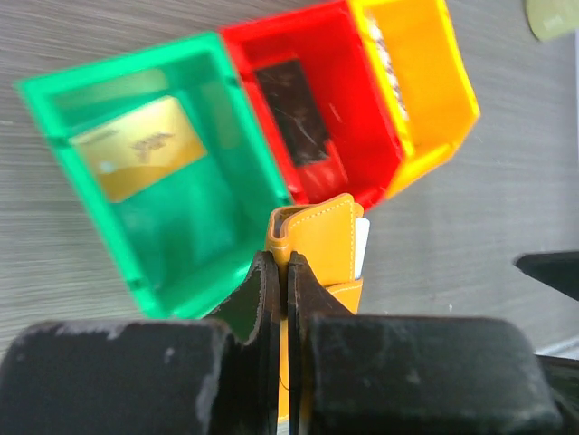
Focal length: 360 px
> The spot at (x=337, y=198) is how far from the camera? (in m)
0.161
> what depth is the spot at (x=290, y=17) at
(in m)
0.273
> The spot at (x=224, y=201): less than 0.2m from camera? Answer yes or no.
no
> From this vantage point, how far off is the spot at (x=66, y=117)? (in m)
0.239
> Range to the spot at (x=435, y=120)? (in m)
0.397
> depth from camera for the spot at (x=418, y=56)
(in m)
0.376
